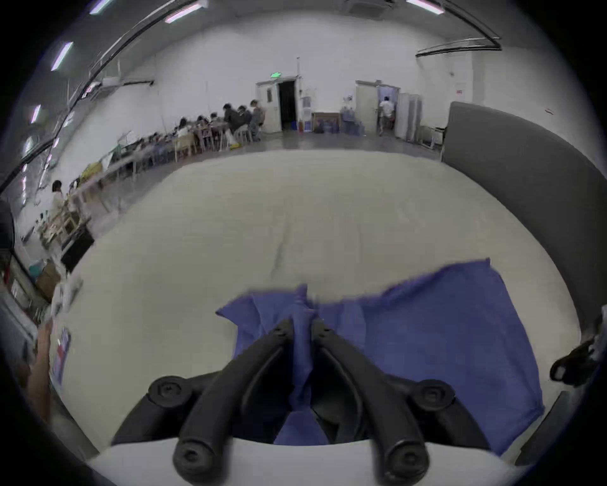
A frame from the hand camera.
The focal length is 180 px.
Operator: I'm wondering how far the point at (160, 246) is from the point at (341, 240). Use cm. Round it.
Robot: 45 centimeters
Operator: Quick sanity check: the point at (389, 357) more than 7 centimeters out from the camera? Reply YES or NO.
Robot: YES
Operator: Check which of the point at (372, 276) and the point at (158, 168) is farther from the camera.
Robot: the point at (158, 168)
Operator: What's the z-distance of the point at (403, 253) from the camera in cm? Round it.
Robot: 32 centimeters
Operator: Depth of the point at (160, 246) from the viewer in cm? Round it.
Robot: 37 centimeters
